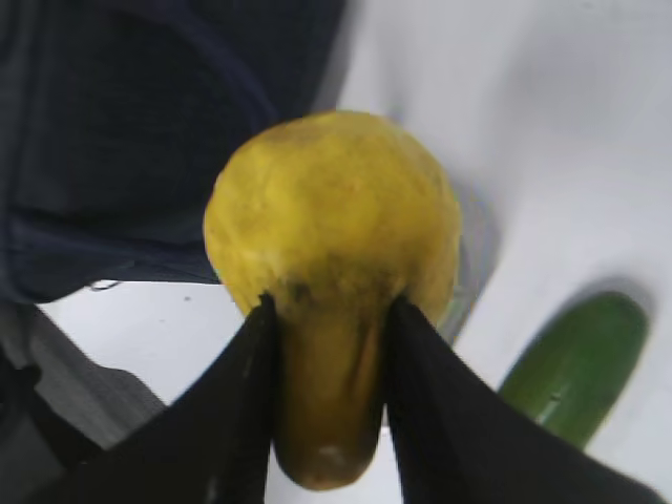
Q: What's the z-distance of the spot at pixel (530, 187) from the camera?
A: 29.5 cm
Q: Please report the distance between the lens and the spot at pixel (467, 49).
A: 31.1 cm
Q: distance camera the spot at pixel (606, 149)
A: 27.5 cm
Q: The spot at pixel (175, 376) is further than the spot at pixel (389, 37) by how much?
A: 11.8 cm
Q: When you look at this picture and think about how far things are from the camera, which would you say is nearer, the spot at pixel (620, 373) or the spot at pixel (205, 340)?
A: The spot at pixel (620, 373)
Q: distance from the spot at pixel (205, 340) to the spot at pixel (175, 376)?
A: 5.1 cm
